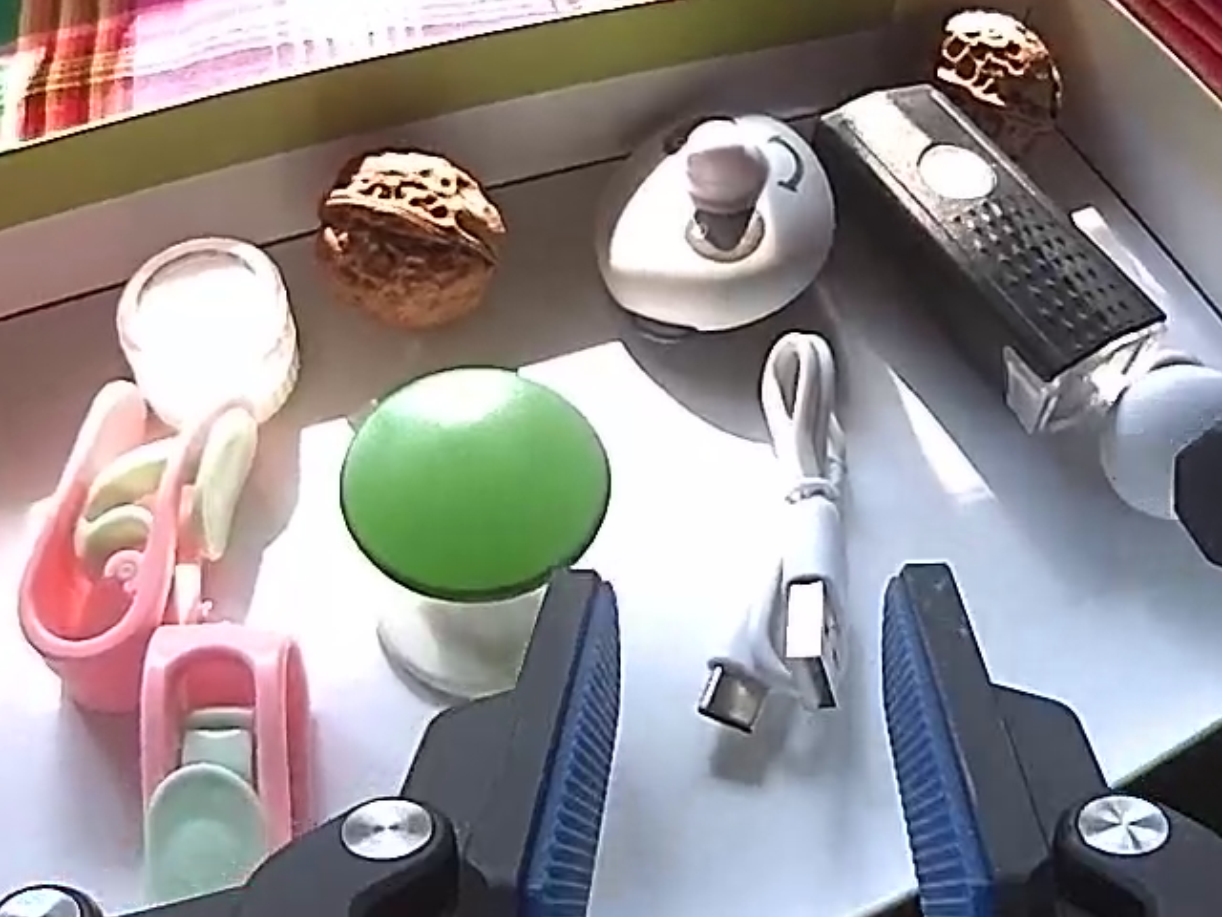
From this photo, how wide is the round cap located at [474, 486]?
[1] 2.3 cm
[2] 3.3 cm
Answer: 2
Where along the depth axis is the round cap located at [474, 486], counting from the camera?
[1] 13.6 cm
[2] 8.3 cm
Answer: 1
